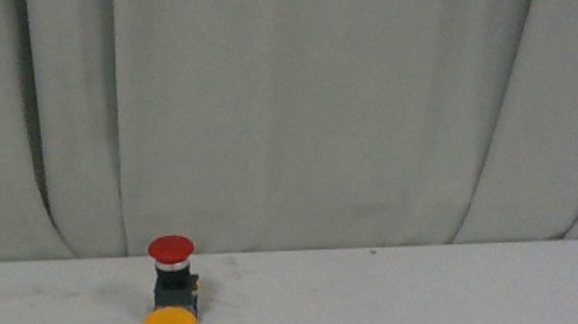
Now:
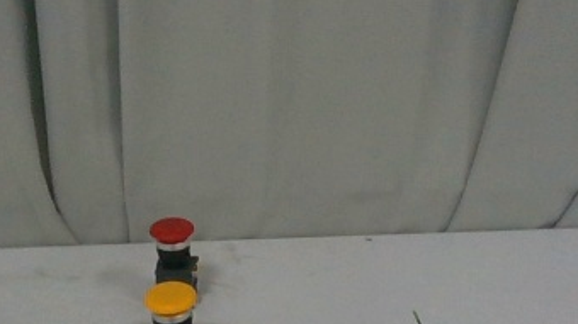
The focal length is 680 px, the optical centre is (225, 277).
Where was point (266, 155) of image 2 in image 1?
[267, 167]
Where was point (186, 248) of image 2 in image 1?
[185, 267]
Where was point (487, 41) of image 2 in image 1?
[496, 50]
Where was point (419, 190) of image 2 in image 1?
[425, 202]
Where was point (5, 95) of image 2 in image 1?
out of view
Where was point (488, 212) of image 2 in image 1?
[496, 224]
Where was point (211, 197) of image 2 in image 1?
[211, 210]
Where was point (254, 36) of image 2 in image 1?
[255, 46]
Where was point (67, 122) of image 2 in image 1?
[62, 136]
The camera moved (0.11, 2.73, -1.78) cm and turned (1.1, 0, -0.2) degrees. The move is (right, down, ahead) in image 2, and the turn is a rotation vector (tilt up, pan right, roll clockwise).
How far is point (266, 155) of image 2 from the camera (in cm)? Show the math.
Match in image 1: (267, 167)
Lens distortion: small
Without the rotation = (267, 167) rotated by (-1.1, 0, 0.2) degrees = (267, 181)
Disparity in y = 181 - 155 = 26 px
Pixels from centre = 181 - 277 = -96 px
Depth = (focal length * move down - pixels from centre * move ahead) / disparity = (680 * 2.73 - (-96) * (-1.78)) / 26 = (1856.4 - 170.88) / 26 = 1685.52 / 26 = 64.8 cm
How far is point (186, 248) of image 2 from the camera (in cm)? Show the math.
Match in image 1: (185, 267)
Lens distortion: small
Without the rotation = (185, 267) rotated by (-1.1, 0, 0.2) degrees = (185, 280)
Disparity in y = 280 - 248 = 32 px
Pixels from centre = 280 - 277 = 3 px
Depth = (focal length * move down - pixels from centre * move ahead) / disparity = (680 * 2.73 - 3 * (-1.78)) / 32 = (1856.4 - (-5.34)) / 32 = 1861.74 / 32 = 58.2 cm
